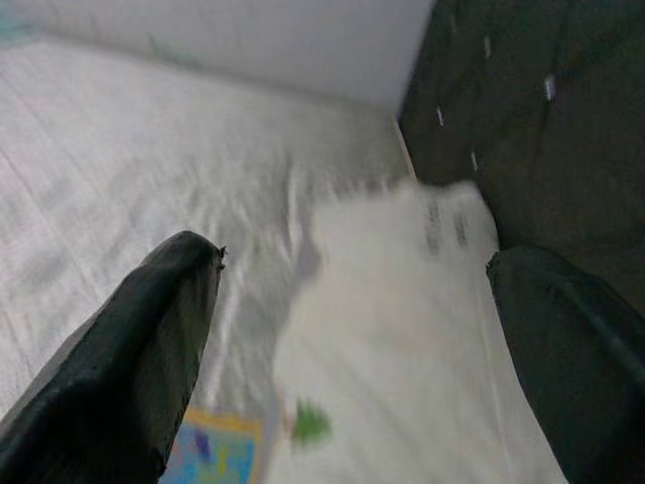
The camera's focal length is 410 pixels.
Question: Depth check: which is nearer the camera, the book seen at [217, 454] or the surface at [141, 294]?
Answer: The nearer one is the surface at [141, 294].

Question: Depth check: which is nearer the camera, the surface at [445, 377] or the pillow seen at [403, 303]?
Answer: The nearer one is the surface at [445, 377].

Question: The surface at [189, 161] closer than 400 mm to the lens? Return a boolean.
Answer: False

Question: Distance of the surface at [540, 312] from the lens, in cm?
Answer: Its depth is about 8.1 cm.

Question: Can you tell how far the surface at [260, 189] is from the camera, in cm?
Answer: It's roughly 88.3 cm from the lens.

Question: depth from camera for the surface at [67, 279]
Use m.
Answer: Looks like 0.589 m.

